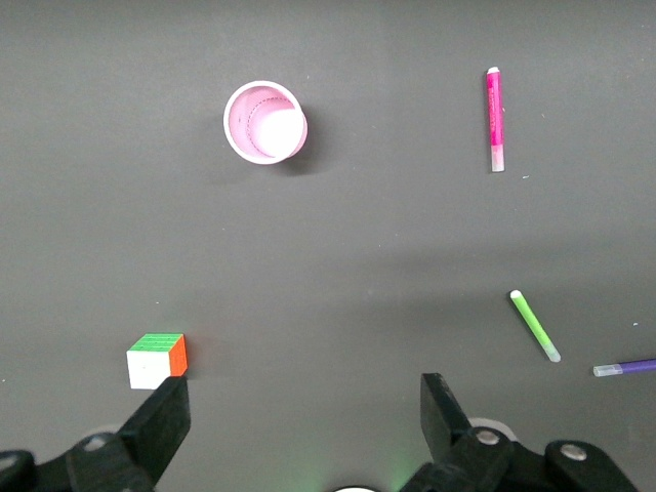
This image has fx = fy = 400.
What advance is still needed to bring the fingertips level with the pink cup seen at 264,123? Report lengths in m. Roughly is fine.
0.39 m more.
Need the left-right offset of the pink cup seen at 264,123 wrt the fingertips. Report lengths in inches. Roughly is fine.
It comes to 3 in to the left.
